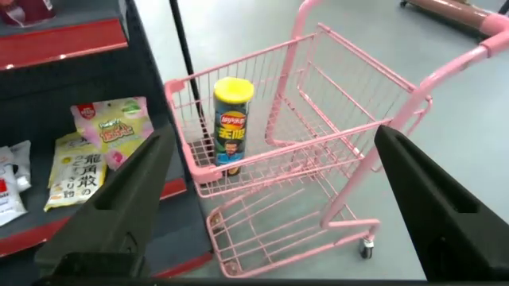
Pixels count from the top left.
Does the yellow lid fit in 30 millimetres of space side to side? -> no
The red shelf lip @ x=34, y=48 to the yellow lid @ x=234, y=90, how far? In millimetres, please. -> 292 millimetres
I need to know which is nearer the camera, the pink cart or the red shelf lip @ x=34, y=48. -> the red shelf lip
